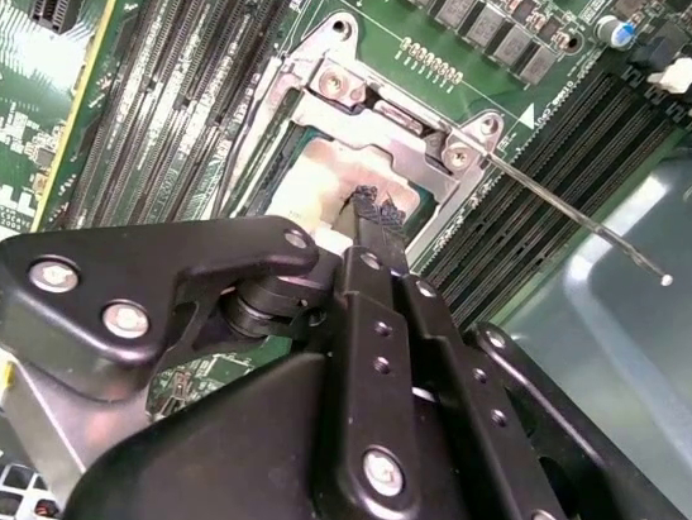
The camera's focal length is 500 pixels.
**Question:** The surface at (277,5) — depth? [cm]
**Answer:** 13.4 centimetres.

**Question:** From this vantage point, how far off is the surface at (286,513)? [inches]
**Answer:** 2.3 inches.

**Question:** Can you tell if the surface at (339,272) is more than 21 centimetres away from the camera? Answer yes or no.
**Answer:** No.

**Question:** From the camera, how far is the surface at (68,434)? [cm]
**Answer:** 6.3 centimetres.

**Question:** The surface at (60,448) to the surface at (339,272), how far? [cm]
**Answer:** 6.6 centimetres.

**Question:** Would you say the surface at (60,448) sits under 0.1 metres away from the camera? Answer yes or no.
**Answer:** Yes.

